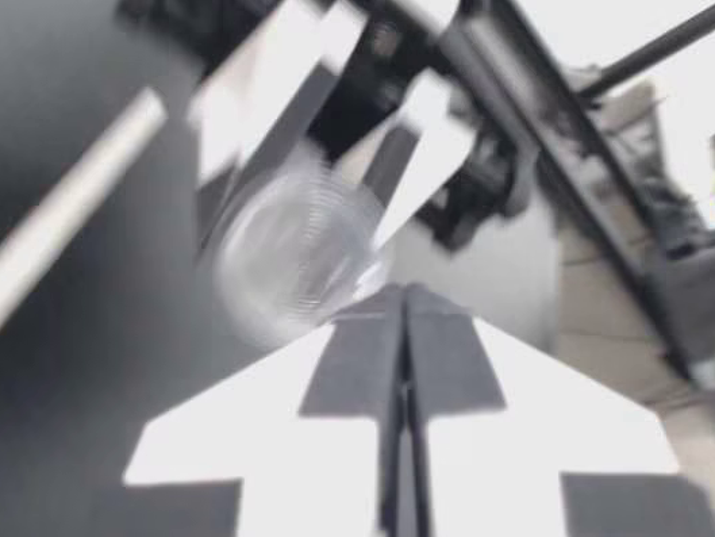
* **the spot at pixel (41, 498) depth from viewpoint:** 25 cm.
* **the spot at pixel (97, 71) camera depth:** 34 cm.
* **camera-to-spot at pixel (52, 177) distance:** 30 cm.
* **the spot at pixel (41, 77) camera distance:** 31 cm.
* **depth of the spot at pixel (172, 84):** 37 cm.
